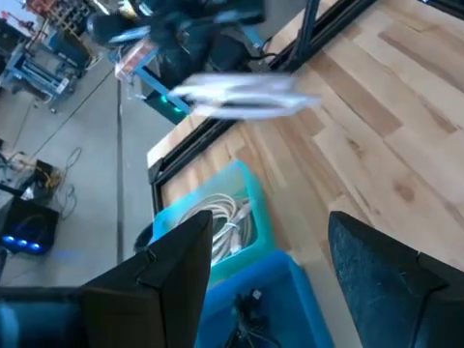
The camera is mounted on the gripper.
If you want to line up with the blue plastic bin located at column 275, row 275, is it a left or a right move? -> right
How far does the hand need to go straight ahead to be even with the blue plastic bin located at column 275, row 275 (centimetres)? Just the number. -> 33.8
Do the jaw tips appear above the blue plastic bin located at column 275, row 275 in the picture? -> yes
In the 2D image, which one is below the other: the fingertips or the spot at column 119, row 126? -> the fingertips
